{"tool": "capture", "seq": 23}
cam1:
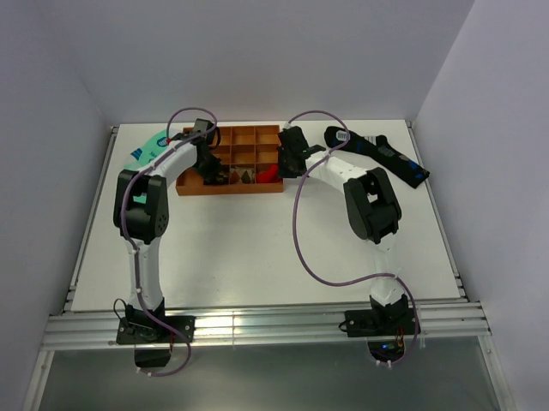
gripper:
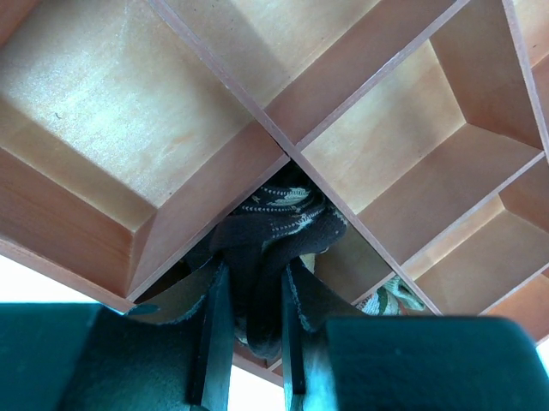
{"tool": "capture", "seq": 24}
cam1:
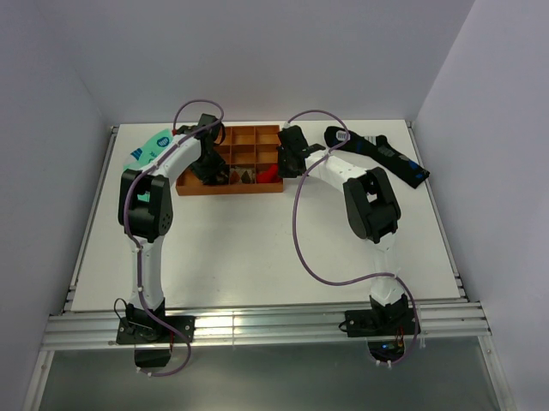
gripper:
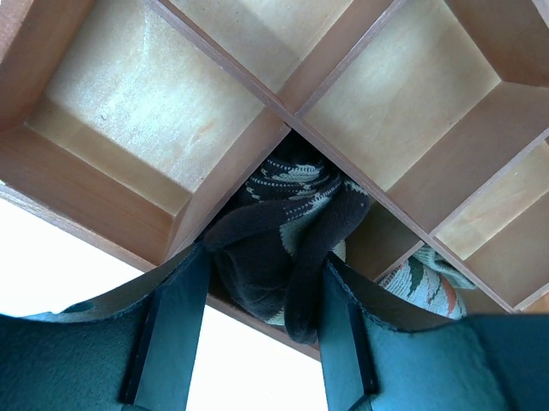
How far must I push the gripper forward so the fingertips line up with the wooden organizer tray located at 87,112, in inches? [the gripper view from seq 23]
1.3 inches
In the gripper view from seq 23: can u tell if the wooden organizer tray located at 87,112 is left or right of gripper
left
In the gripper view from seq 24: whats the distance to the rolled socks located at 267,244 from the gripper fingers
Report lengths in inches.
0.7 inches
